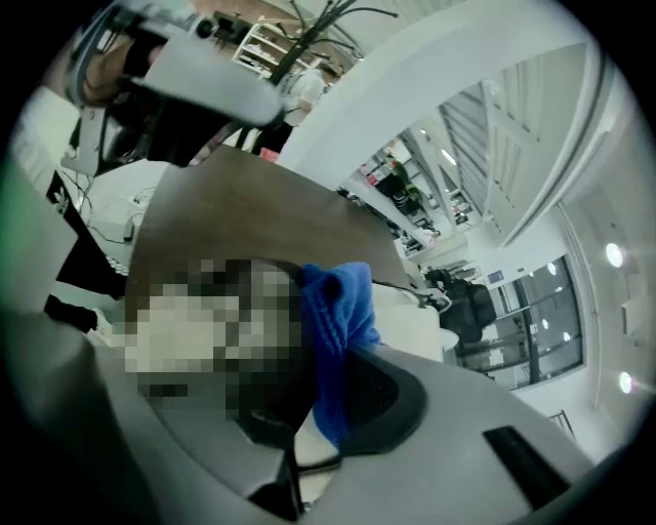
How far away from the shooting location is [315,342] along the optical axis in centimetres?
8.8

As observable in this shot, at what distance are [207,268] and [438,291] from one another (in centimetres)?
122.5

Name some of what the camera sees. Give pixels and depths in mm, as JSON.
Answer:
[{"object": "cream backpack", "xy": [416, 314], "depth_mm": 167}, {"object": "blue cloth", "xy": [339, 297], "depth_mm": 92}]

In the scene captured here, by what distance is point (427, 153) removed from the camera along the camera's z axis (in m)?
0.62

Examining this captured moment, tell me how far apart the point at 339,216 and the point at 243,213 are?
0.926 feet

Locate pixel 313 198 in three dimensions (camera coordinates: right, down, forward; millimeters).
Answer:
(-52, -177, 404)

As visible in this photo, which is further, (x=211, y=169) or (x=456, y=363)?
(x=456, y=363)

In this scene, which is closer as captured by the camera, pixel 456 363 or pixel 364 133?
pixel 364 133

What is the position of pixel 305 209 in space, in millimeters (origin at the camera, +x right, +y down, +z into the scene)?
(-64, -131, 365)

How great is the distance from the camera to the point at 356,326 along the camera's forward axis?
0.10 meters

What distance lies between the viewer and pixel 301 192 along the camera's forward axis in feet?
1.25

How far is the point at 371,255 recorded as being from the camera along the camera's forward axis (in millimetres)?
499

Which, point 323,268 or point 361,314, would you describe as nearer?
point 361,314

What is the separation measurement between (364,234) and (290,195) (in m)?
0.28

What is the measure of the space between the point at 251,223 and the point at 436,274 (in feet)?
14.79

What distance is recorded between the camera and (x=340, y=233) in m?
0.43

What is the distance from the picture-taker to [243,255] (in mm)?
221

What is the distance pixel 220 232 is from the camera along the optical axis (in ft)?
0.68
